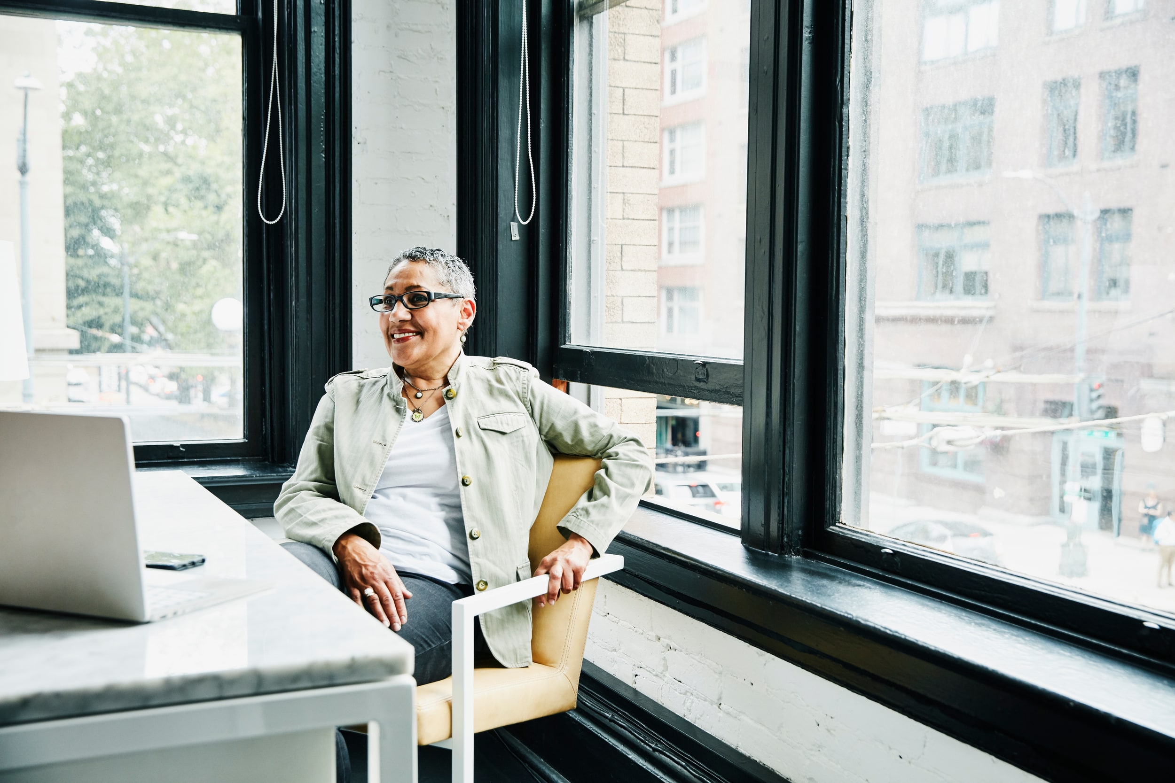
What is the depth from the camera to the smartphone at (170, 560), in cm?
141.5
